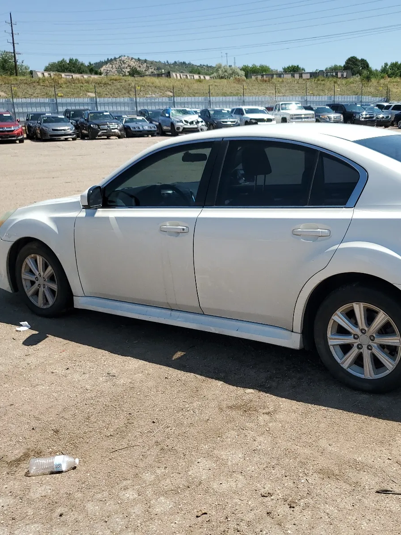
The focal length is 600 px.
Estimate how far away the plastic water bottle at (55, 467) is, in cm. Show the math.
Edges: (28, 468), (78, 461)
True span ~ 27.1 cm
Span in pixels = sqrt((78 - 28)**2 + (468 - 461)**2) = 50 px
Distance = focal length * true span / span in pixels = 600 * 27.1 / 50 = 325.2 cm
